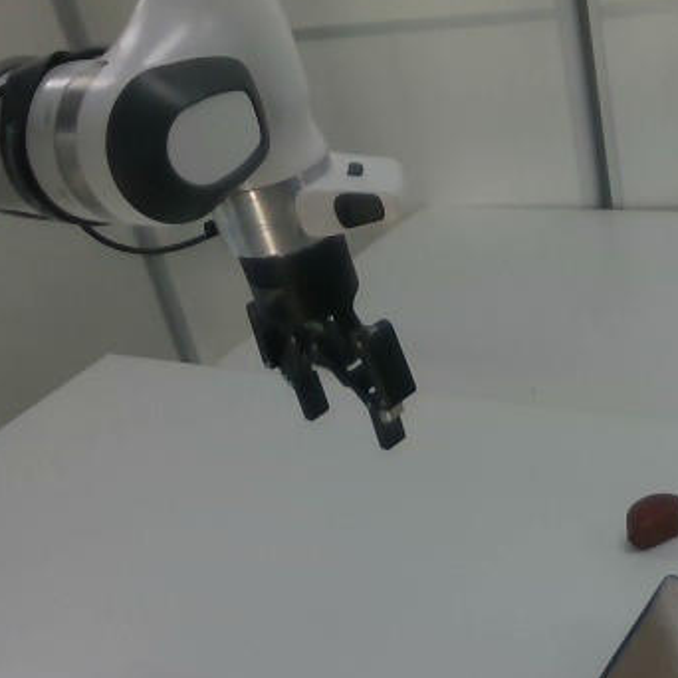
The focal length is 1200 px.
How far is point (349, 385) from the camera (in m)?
0.864
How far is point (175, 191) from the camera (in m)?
0.690
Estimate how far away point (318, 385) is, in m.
0.948
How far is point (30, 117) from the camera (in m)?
0.703
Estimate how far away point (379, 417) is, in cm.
87.7
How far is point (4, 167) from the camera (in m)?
0.724
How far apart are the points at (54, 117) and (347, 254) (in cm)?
21.8
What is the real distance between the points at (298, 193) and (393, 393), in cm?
15.5
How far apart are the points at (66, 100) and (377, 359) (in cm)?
25.7
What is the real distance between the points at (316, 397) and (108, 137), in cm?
31.8
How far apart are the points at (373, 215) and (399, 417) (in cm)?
15.6
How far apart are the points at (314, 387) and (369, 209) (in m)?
0.195
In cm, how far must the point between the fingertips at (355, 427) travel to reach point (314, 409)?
4.5
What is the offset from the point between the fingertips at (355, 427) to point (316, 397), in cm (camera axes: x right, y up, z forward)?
-3.4, 2.4, 2.1
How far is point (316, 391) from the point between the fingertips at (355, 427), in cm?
4.8
